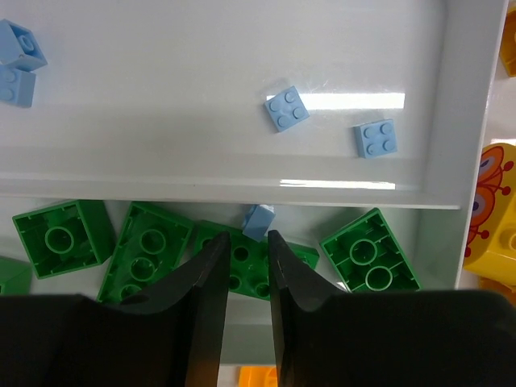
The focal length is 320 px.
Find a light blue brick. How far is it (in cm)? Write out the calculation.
Pixel: (258, 220)
Edge pixels: (249, 236), (265, 205)
Apparent size = √((265 - 249)² + (236 - 205)²) = 35 px
Real size ≈ 1.8 cm
Depth = focal length × real size / apparent size = 320 × 1.8 / 35 = 16.5 cm
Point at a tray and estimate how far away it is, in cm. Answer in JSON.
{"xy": [162, 113], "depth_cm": 15.6}
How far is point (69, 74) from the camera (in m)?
0.151
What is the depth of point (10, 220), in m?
0.164
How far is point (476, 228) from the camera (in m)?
0.146
